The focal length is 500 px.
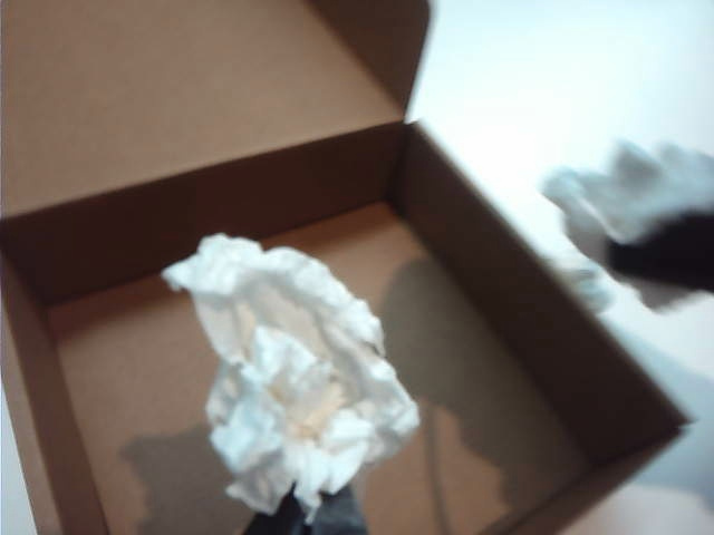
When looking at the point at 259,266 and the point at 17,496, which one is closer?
the point at 259,266

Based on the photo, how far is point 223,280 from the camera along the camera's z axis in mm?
103

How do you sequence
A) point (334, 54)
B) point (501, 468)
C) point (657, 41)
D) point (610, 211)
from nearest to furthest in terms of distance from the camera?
point (610, 211)
point (501, 468)
point (334, 54)
point (657, 41)

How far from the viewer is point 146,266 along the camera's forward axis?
248 millimetres

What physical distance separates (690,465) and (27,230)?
314 mm

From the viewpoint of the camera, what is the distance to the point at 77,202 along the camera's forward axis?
203 mm

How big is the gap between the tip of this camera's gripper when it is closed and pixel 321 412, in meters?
0.01

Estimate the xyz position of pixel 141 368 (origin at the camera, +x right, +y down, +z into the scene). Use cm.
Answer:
(-10.0, 4.4, 22.5)

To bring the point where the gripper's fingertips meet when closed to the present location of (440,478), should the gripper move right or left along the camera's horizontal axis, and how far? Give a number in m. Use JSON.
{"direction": "right", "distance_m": 0.041}

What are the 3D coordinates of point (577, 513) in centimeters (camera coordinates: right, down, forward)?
(7.2, 8.4, 17.4)

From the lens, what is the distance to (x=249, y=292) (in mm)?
105

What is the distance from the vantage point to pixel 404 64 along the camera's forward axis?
10.23 inches

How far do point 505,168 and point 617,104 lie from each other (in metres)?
0.15

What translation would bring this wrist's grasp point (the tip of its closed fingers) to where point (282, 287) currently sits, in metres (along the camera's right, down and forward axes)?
(-0.008, -0.034, 0.010)

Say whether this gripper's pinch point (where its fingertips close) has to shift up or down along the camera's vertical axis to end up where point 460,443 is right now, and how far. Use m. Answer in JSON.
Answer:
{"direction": "down", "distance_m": 0.041}

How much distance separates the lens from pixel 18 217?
194 mm

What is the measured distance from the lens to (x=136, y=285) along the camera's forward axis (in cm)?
24.9

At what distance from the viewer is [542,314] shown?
23.3cm

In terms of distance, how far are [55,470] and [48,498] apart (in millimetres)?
15

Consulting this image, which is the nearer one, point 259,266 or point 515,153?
point 259,266

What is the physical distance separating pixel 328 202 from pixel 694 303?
22.7cm

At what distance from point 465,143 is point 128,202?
0.23 m

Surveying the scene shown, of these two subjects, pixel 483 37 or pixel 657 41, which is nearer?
pixel 483 37

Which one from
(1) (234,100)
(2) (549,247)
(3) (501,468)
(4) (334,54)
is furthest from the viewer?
(2) (549,247)

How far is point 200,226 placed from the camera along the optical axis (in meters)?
0.25

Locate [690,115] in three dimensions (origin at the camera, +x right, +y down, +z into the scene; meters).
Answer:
(0.272, -0.129, 0.428)

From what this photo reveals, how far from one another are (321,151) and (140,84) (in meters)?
0.09
